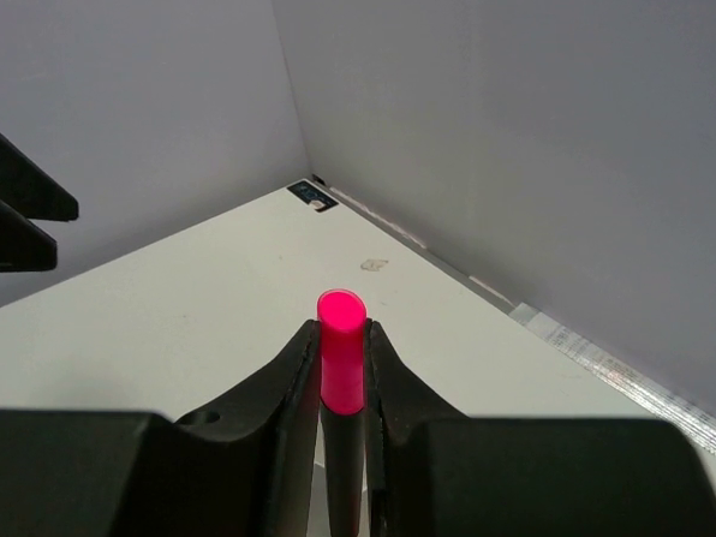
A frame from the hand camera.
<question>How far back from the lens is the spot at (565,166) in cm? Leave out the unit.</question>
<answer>37.7</answer>
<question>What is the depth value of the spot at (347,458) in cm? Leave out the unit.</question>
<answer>16.3</answer>
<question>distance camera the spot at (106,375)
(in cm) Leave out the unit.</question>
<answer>47.6</answer>
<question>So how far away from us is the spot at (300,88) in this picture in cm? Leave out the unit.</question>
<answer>71.0</answer>
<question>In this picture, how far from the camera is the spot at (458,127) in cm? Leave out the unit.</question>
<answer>46.3</answer>
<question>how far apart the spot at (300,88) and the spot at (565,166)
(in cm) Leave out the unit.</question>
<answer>45.8</answer>
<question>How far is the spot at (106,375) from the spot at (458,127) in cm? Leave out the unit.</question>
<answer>43.2</answer>
